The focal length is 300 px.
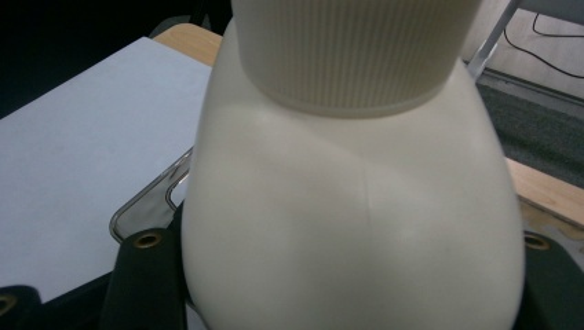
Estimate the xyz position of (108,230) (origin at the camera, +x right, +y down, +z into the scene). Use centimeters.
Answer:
(-15.1, 5.4, 24.5)

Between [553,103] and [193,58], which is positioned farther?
[553,103]

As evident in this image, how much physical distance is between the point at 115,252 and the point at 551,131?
58.35 inches

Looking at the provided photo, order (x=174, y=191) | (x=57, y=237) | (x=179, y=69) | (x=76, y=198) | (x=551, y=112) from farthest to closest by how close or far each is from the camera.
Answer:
1. (x=551, y=112)
2. (x=179, y=69)
3. (x=76, y=198)
4. (x=57, y=237)
5. (x=174, y=191)

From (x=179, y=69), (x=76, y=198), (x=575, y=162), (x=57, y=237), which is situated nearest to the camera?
(x=57, y=237)

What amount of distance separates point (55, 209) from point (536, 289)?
32.1 centimetres

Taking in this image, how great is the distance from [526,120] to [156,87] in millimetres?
1378

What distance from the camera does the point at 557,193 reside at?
0.294 metres

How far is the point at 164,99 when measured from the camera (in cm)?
33.6

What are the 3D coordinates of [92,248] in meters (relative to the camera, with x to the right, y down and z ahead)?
(-0.158, 0.067, 0.237)

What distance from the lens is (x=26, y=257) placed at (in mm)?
233

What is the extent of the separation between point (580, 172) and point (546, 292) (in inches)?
54.62

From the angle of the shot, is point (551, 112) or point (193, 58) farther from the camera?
point (551, 112)

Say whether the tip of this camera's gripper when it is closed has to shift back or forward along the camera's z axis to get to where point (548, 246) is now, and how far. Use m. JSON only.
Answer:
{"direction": "back", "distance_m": 0.038}

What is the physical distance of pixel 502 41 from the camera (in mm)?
1478

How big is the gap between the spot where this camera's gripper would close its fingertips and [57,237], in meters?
0.244

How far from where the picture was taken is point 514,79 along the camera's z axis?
4.337 ft

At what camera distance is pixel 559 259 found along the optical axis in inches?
2.76

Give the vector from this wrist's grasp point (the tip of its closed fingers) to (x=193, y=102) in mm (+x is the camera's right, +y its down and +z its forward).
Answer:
(-118, -76, 221)

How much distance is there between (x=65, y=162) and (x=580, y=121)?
1635 mm

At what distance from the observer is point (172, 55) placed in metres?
0.381

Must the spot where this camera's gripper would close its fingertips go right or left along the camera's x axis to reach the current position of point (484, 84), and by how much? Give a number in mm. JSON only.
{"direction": "right", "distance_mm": 835}

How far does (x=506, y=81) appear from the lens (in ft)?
4.297

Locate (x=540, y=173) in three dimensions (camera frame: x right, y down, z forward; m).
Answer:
(0.259, 0.010, 0.308)

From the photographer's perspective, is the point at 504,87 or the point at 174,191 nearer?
the point at 174,191

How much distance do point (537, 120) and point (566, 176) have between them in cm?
25.8

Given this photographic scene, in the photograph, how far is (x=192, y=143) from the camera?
0.983ft
